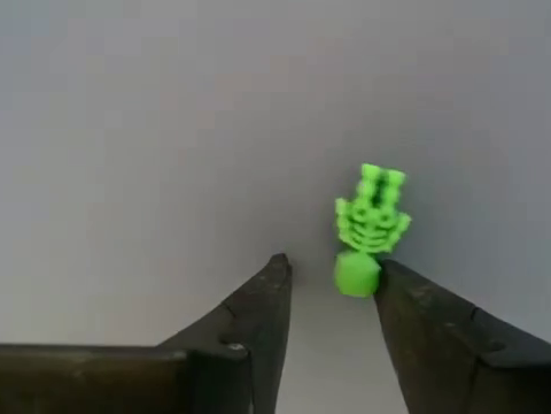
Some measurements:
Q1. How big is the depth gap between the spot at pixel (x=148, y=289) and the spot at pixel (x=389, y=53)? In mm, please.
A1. 21

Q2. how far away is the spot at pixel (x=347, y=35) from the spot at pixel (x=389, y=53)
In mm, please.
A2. 11

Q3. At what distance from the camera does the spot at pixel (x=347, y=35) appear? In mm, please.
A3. 91

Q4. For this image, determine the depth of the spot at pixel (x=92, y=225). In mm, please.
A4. 111

